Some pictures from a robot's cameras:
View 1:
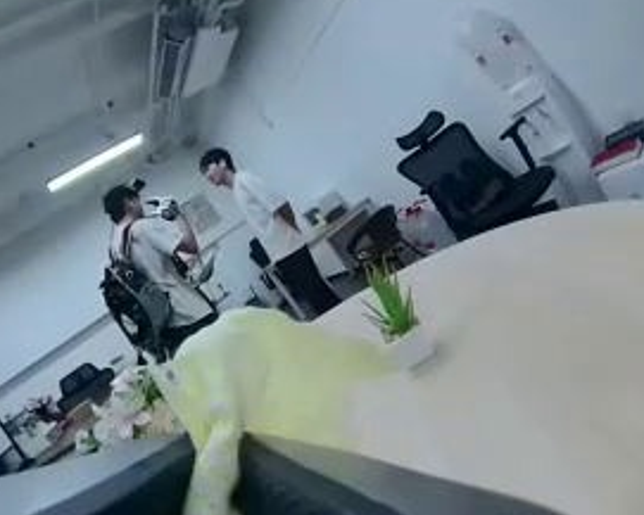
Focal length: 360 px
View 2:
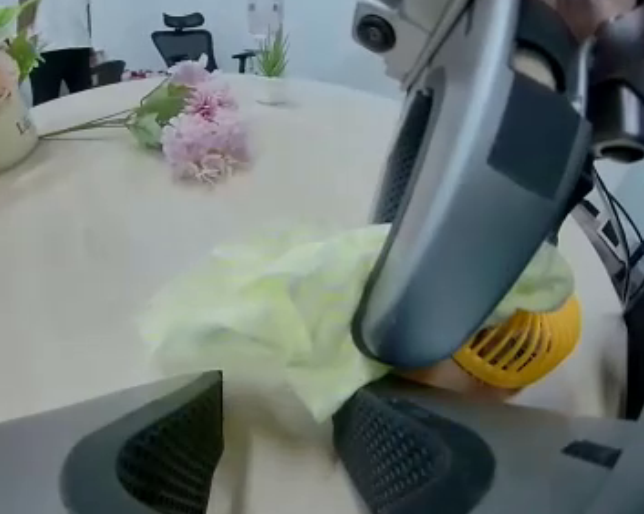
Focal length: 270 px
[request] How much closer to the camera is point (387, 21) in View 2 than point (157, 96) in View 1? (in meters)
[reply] 3.58 m
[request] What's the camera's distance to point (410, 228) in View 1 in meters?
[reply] roughly 3.11 m
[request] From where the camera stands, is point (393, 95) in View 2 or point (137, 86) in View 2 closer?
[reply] point (137, 86) in View 2
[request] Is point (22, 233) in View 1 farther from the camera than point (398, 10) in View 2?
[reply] yes
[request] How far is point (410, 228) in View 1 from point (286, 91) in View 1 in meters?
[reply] roughly 1.96 m
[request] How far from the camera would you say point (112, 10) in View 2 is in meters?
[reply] roughly 1.73 m
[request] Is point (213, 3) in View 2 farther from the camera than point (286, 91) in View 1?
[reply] no
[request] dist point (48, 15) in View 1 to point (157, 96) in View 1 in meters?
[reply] roughly 1.67 m
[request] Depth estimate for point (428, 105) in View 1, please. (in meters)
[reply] roughly 2.75 m
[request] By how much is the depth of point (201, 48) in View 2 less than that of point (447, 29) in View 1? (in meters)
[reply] 0.50 m
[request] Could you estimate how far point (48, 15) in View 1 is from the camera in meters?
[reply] roughly 2.03 m
